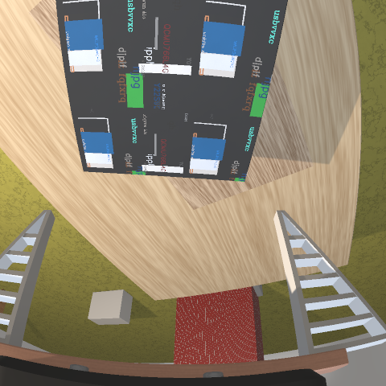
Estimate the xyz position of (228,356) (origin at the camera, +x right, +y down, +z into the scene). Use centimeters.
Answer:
(22.0, 99.6, 157.0)

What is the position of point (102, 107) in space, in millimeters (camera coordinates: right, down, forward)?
(-90, -86, 272)

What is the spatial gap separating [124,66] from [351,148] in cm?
34.5

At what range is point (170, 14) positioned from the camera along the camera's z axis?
8.15 inches

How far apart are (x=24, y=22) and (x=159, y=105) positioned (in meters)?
0.204

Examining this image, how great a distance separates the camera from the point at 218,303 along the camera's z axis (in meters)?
1.844

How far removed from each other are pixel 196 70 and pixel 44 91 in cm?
21.9

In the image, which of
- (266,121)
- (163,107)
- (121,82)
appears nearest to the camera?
(121,82)

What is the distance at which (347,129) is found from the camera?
14.71 inches

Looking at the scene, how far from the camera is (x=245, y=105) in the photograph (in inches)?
10.64

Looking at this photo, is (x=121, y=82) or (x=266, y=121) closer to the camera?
(x=121, y=82)

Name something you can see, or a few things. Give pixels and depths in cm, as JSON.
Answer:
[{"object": "box", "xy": [169, 83], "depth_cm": 25.4}]

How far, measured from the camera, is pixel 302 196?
47.5 cm

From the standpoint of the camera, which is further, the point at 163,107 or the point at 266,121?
the point at 266,121

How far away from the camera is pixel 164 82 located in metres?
0.254

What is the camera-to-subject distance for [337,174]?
1.430 ft

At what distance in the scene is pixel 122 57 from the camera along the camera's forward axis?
0.770 feet

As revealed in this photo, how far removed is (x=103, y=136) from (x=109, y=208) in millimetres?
227
